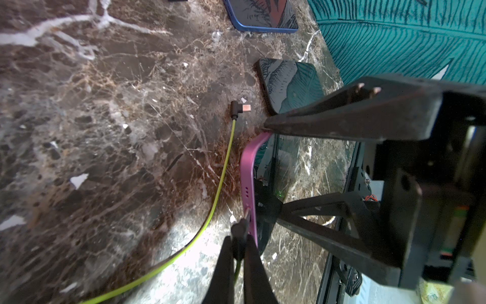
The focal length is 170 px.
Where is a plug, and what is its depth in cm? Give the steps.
Position in the image: (238, 108)
Opposite edges: (230, 110), (250, 110)
Apparent span = 250 - 230 = 20 px
True span ≈ 2.1 cm
Distance = focal length * true span / apparent span = 170 * 2.1 / 20 = 17.9 cm
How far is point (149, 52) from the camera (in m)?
0.134
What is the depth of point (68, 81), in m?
0.101
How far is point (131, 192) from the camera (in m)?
0.111
